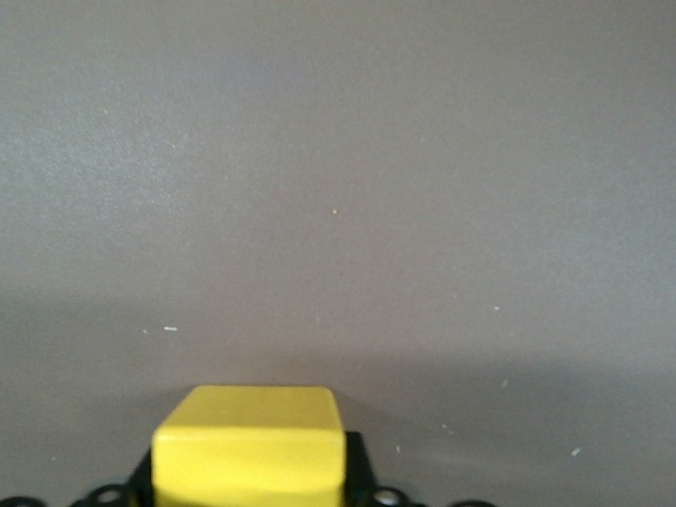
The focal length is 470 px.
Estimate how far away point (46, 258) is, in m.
0.170
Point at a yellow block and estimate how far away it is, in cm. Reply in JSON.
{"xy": [248, 459], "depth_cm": 11.9}
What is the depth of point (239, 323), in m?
0.168
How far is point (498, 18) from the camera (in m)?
0.161
